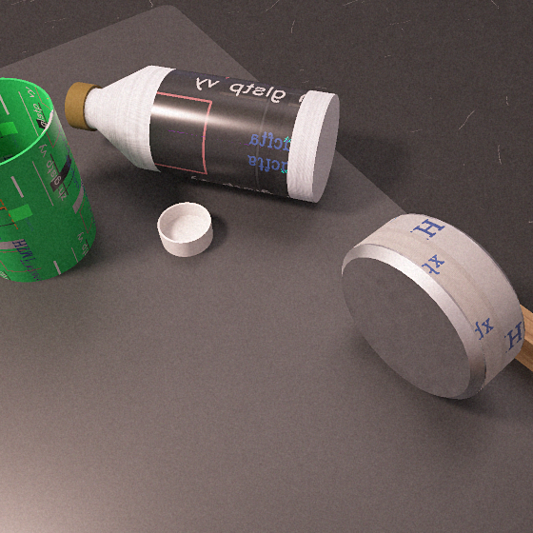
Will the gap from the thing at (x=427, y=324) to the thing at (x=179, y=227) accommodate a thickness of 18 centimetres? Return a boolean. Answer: false
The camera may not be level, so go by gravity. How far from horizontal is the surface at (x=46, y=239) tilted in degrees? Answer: roughly 88°
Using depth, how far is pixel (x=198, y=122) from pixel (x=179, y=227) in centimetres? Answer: roughly 6 centimetres
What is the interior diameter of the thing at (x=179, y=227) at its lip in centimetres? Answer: roughly 3 centimetres
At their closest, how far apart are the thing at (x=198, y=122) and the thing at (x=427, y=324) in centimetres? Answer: roughly 6 centimetres
